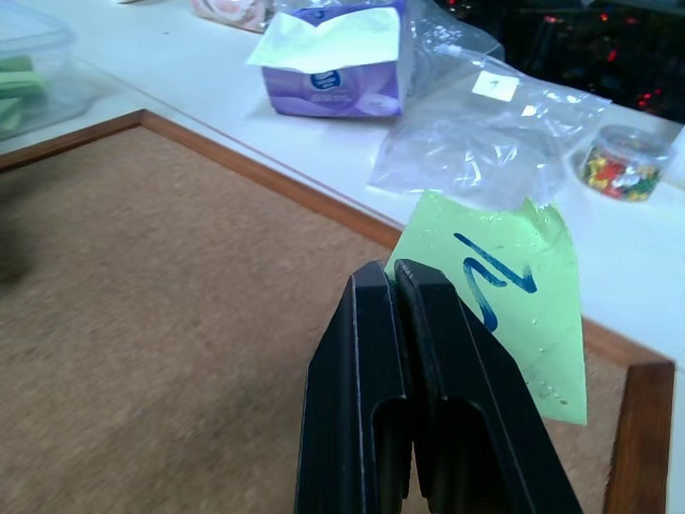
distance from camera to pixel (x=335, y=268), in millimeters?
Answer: Approx. 230mm
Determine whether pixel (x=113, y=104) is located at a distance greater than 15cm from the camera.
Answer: Yes
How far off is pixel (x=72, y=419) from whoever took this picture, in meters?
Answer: Approx. 0.152m
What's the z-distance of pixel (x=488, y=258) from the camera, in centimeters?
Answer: Approx. 12.0cm
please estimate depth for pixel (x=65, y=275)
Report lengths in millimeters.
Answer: Approx. 203mm
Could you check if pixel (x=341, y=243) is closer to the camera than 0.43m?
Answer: Yes
